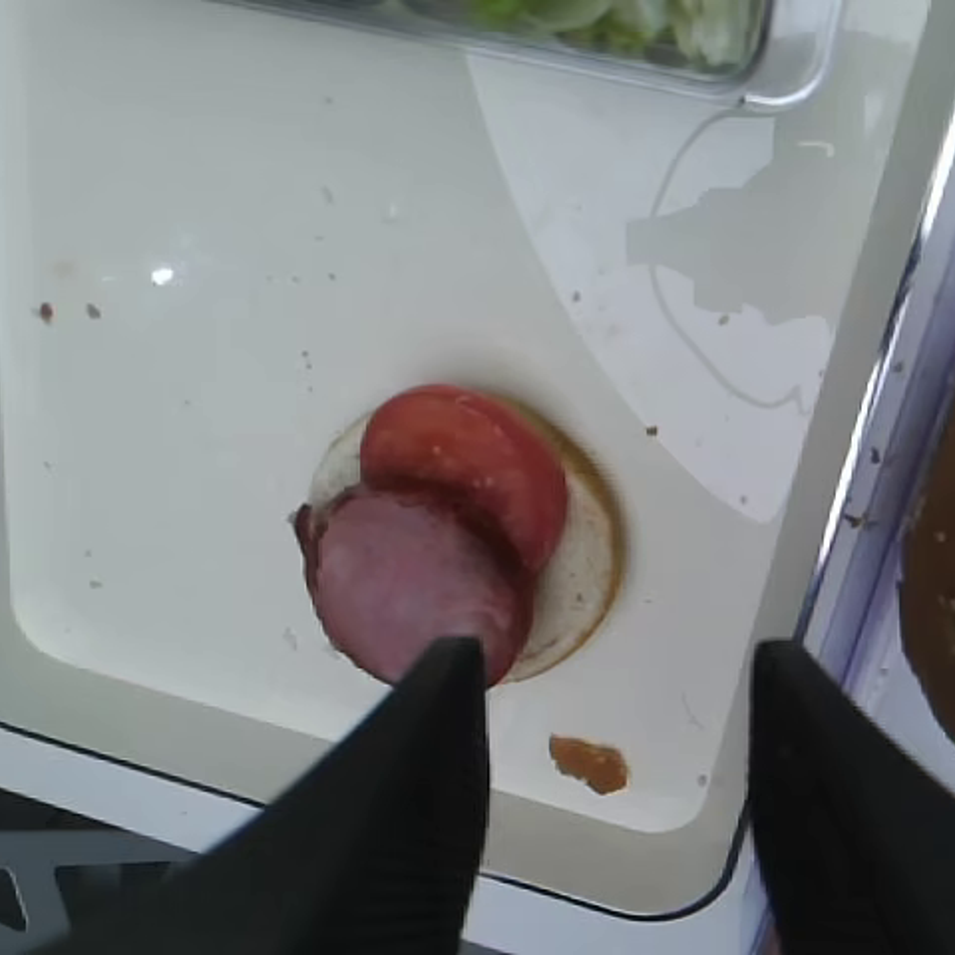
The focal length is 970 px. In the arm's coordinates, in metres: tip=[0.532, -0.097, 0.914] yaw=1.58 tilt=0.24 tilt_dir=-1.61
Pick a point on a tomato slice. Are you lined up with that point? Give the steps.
Tomato slice: at (448, 436)
Going straight down, the gripper lands at: (745, 387)
Error right in the image ≈ -0.069 m
Error up in the image ≈ -0.009 m
Image right, in the arm's axes = (cos(yaw), sin(yaw)) = (cos(1.58), sin(1.58)) = (-0.009, 1.000)
Image up, in the arm's axes = (-sin(yaw), cos(yaw)) = (-1.000, -0.009)
Move = error right × image right + error up × image up = -0.069 × (-0.009, 1.000) + (-0.009) × (-1.000, -0.009) = (0.010, -0.069) m
Target = tip + move = (0.532, -0.097) + (0.010, -0.069) = (0.542, -0.166) m
Length of the move = √(0.010² + (-0.069)²) = 0.070 m
Lined up (within 0.02 m)? 0.070 ≥ 0.02, so no
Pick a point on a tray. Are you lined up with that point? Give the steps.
Tray: at (245, 239)
Going straight down, the gripper lands at: (745, 387)
Error right in the image ≈ -0.134 m
Error up in the image ≈ 0.031 m
Image right, in the arm's axes = (cos(yaw), sin(yaw)) = (cos(1.58), sin(1.58)) = (-0.009, 1.000)
Image up, in the arm's axes = (-sin(yaw), cos(yaw)) = (-1.000, -0.009)
Move = error right × image right + error up × image up = -0.134 × (-0.009, 1.000) + 0.031 × (-1.000, -0.009) = (-0.030, -0.134) m
Target = tip + move = (0.532, -0.097) + (-0.030, -0.134) = (0.502, -0.231) m
Length of the move = √((-0.030)² + (-0.134)²) = 0.137 m
Lined up (within 0.02 m)? 0.137 ≥ 0.02, so no
